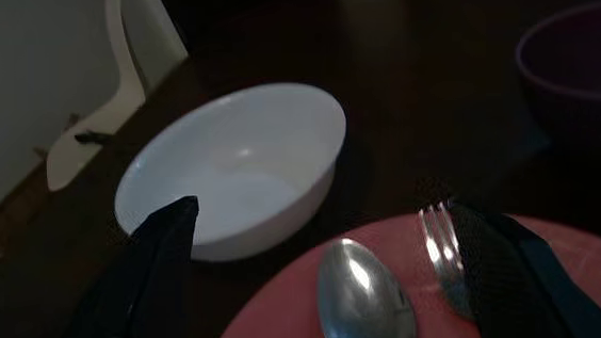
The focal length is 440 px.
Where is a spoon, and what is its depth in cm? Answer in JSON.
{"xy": [368, 324], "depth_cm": 16.8}
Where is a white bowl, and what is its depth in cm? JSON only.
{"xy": [254, 154], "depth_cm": 32.1}
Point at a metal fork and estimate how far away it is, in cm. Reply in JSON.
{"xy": [451, 271], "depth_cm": 18.1}
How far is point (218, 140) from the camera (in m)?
0.322
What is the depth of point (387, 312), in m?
0.169
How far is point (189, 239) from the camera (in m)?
0.097
